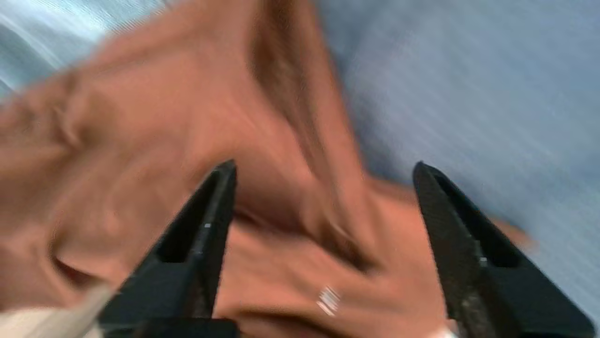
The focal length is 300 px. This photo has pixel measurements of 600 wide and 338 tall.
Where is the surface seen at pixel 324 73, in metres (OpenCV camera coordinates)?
(0.013, -0.055, 0.173)

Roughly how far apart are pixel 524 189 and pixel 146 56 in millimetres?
229

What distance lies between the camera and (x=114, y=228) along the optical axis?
22.5 cm

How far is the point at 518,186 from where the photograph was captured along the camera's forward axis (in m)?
0.16

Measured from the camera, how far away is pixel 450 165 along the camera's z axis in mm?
170

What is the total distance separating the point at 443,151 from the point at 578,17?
3.04 inches

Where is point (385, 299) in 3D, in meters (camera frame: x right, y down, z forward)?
(0.055, 0.084, 0.197)

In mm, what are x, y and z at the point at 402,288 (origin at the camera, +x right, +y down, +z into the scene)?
(64, 75, 190)

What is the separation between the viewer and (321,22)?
0.16m

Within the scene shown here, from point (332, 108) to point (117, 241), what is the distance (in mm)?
186

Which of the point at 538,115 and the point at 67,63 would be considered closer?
the point at 538,115

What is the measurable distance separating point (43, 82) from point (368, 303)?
0.28 m

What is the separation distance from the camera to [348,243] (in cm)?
18.7

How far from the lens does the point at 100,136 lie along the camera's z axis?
8.32 inches

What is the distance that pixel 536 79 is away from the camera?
13.8cm

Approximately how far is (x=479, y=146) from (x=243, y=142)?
13.0cm

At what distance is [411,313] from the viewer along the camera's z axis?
0.20 m

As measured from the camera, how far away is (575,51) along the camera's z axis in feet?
0.43

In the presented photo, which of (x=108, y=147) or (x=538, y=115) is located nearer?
(x=538, y=115)

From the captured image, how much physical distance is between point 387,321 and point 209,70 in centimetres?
20.0
